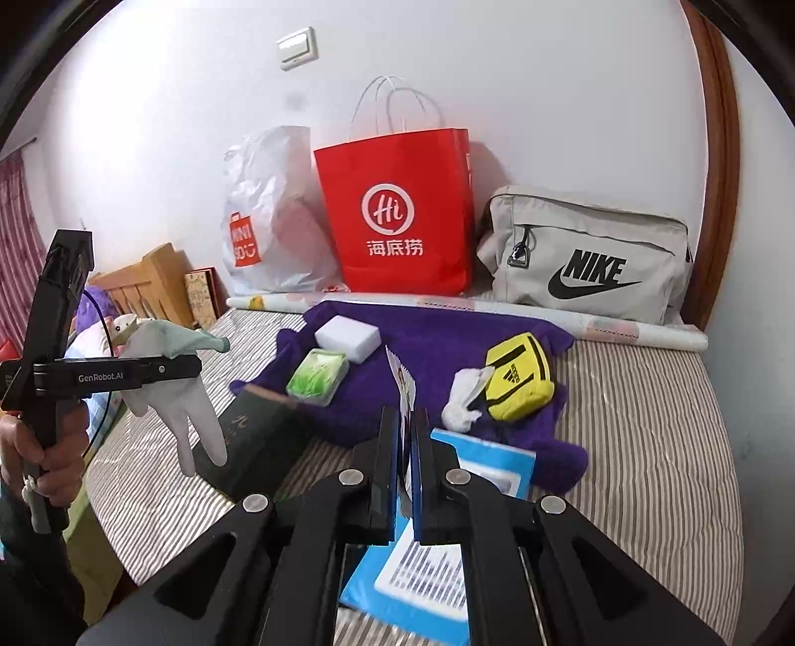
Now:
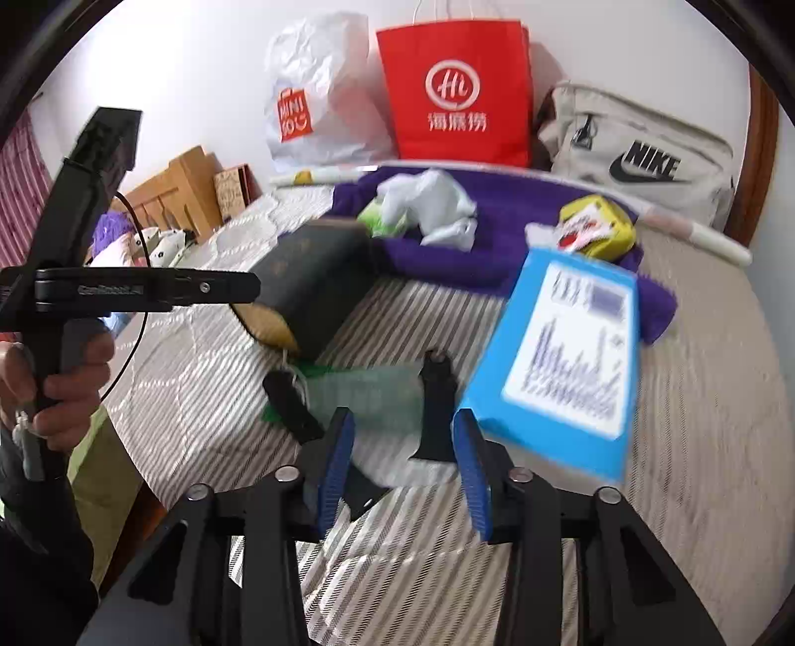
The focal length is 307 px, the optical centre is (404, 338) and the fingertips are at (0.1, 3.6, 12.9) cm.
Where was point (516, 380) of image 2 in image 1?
[386, 576]
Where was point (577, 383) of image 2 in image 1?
[437, 580]
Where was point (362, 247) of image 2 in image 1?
[291, 421]
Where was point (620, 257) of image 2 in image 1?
[537, 411]
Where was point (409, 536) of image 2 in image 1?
out of view
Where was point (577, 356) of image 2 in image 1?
[441, 557]
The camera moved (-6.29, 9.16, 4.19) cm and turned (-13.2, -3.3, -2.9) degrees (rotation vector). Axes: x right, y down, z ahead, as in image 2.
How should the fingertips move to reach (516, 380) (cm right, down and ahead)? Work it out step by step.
Same point in image 1: (386, 576)
Lens distortion: too large to triangulate
Depth by eye ≈ 14.3 cm
Right of the camera ≈ 5.6 cm
Down from the camera ≈ 2.1 cm
Offset = (right, down, depth) - fingertips = (5.6, 2.1, 14.3) - (0.1, 3.6, 12.9) = (5.5, -1.5, 1.4) cm
Between the fingers? no
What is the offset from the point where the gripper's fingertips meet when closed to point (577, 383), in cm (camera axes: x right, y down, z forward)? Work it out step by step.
Same point in image 1: (437, 580)
Lens distortion: too large to triangulate
Depth by eye ≈ 13.5 cm
Right of the camera ≈ 8.7 cm
Down from the camera ≈ 2.3 cm
Offset = (right, down, depth) - fingertips = (8.7, 2.3, 13.5) - (0.1, 3.6, 12.9) = (8.6, -1.3, 0.6) cm
Between the fingers? no
